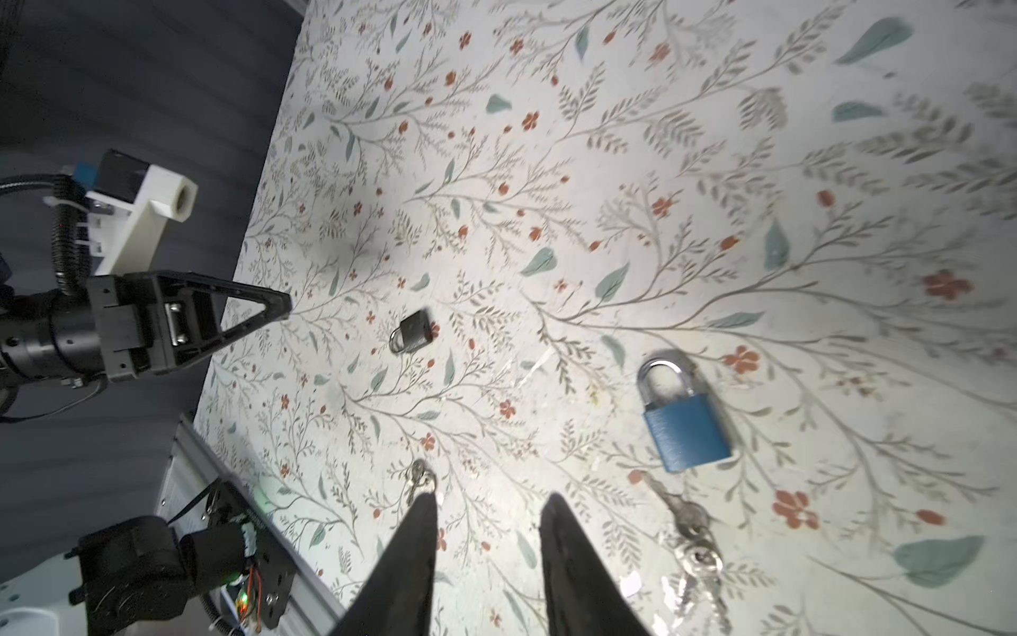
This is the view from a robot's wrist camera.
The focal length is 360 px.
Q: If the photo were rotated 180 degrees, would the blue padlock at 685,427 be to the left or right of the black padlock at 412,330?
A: Left.
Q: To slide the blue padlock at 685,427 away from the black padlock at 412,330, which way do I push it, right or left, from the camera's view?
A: Right.
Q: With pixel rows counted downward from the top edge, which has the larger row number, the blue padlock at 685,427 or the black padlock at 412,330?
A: The blue padlock.
